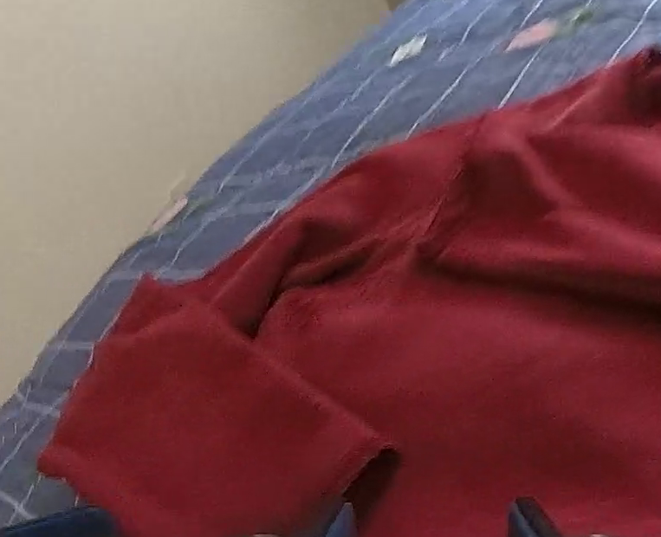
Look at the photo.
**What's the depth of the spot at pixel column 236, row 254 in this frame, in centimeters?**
I'd say 39.7 cm.

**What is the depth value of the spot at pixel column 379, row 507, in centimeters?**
19.3 cm.

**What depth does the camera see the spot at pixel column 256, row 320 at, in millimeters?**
Maybe 312 mm.

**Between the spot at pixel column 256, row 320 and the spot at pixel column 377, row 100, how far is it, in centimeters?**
About 29.4 cm apart.

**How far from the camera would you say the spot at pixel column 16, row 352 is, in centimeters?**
Maybe 116.9 cm.

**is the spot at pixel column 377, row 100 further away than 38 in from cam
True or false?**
false

